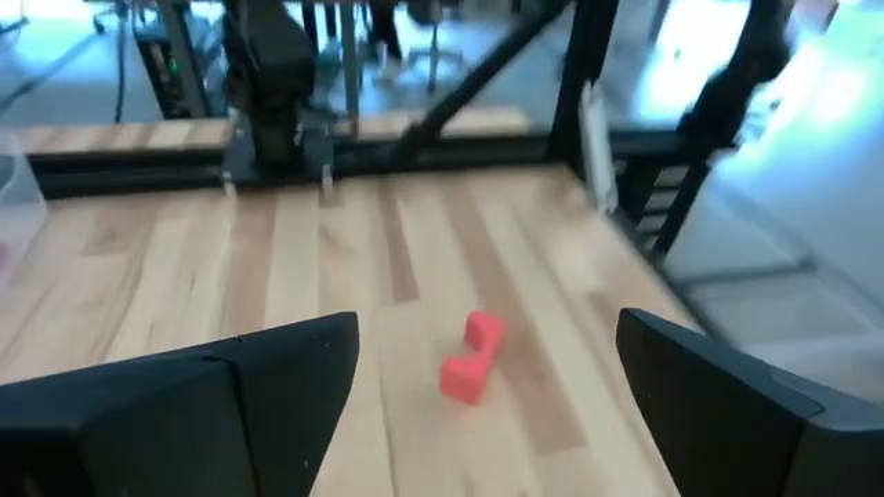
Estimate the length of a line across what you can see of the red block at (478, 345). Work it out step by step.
Physical size ≈ 6.6 cm
Edges: (453, 397), (493, 317)
Apparent size = √((493 − 453)² + (397 − 317)²) = 89 px
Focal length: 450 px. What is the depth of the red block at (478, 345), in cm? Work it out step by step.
Distance from the camera = focal length × physical size / apparent size = 450 × 6.6 / 89 = 33.4 cm
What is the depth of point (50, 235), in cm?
43.4
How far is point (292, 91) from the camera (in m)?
0.47
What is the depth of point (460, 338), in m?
0.37
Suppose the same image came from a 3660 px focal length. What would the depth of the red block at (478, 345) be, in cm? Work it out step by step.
Distance from the camera = focal length × physical size / apparent size = 3660 × 6.6 / 89 = 271.4 cm
